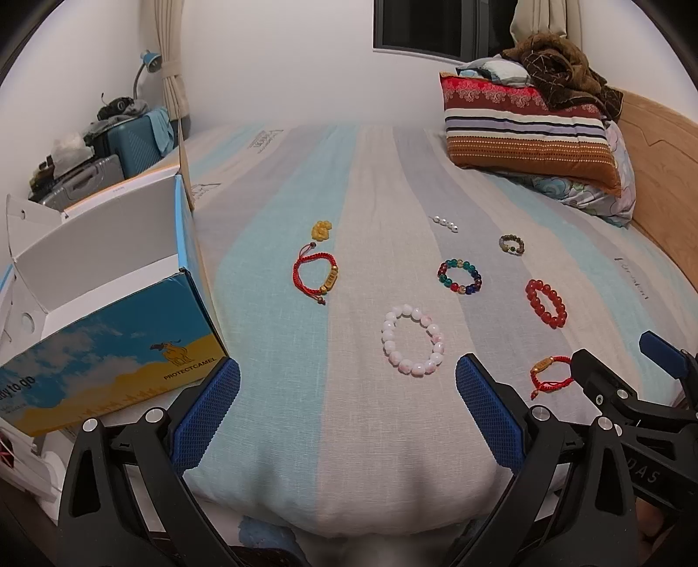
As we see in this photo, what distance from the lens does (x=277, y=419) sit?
0.626 ft

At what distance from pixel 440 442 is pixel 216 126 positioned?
1520 millimetres

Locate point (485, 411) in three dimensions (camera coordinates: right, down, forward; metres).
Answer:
(0.049, 0.045, 0.079)

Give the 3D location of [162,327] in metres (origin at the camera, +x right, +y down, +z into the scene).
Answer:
(-0.131, 0.029, 0.157)

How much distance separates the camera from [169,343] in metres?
0.169

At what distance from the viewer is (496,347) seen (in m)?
0.243

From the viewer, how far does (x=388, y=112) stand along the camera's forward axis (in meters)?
1.061

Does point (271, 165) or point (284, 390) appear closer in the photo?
point (284, 390)

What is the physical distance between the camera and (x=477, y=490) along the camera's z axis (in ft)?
0.463

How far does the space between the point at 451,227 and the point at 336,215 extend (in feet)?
0.639

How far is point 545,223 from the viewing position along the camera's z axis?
48.7 centimetres

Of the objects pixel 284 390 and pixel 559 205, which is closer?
pixel 284 390

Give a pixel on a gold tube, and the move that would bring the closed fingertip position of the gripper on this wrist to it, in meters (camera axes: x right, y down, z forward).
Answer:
(543, 365), offset (0.208, 0.048, 0.088)

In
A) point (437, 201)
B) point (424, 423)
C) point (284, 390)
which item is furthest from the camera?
point (437, 201)

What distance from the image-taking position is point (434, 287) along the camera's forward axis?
0.307m

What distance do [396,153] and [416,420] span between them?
85.5 centimetres

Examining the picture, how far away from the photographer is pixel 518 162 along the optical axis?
26.82 inches

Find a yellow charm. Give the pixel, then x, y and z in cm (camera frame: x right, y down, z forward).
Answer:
(322, 230), at (-3.6, -8.2, 38.8)

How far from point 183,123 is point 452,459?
5.481 ft

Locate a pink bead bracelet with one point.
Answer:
(412, 339)
